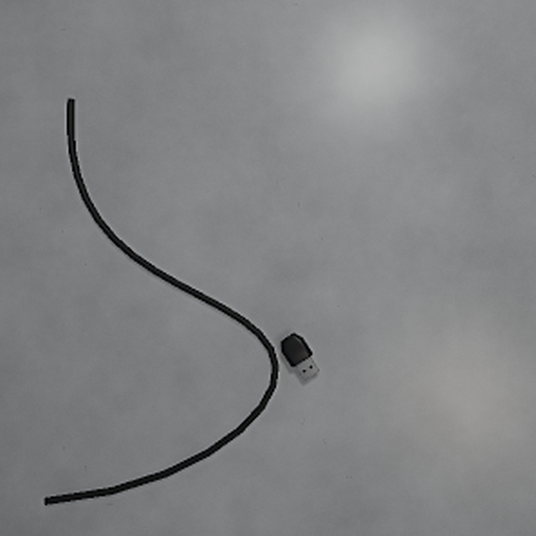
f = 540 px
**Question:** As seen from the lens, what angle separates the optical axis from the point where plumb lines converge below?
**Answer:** 4°.

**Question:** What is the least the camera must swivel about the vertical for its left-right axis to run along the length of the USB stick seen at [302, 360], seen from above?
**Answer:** 57°.

